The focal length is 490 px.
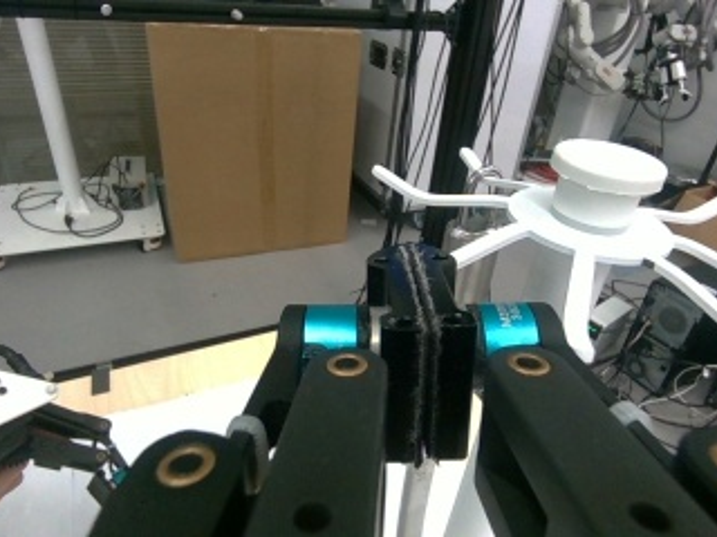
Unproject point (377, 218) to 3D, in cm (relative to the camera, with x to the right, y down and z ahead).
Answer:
(9.4, -25.1, 243.3)

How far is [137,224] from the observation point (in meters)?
2.027

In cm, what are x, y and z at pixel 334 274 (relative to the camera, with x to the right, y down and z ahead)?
(-9.7, 2.3, 199.2)

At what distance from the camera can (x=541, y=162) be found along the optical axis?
278.3cm

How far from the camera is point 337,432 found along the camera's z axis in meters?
0.057

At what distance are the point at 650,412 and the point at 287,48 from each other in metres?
1.681

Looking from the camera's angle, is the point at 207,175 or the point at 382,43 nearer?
the point at 207,175

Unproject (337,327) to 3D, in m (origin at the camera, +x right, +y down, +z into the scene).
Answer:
(-0.004, 0.011, 0.088)

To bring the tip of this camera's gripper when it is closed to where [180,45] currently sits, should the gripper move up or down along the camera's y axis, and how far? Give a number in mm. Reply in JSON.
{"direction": "up", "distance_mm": 726}

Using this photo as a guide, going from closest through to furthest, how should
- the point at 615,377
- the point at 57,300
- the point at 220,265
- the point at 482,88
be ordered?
the point at 482,88 → the point at 615,377 → the point at 57,300 → the point at 220,265

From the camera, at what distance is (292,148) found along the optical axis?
189.4 centimetres

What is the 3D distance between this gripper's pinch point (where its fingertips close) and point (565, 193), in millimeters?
48

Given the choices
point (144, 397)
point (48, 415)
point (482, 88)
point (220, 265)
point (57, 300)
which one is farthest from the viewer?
point (220, 265)

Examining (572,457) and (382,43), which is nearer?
(572,457)

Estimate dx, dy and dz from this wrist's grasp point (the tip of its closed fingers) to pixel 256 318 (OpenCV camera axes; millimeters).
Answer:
(-368, 171, 1606)

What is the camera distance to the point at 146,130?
2.323m

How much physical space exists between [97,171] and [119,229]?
52.6 cm

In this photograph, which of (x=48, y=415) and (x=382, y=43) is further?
(x=382, y=43)

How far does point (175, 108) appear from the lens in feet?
5.442

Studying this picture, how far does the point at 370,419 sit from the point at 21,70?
2618 millimetres

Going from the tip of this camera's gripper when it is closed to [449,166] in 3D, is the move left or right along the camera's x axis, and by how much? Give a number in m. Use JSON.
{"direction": "right", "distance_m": 0.251}

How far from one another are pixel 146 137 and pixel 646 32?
262.3 centimetres

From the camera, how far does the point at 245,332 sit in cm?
165.6

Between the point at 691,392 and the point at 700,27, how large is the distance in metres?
2.068

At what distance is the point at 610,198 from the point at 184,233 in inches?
76.82

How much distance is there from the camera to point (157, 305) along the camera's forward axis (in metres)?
1.734

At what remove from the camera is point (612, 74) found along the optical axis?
2.466 m
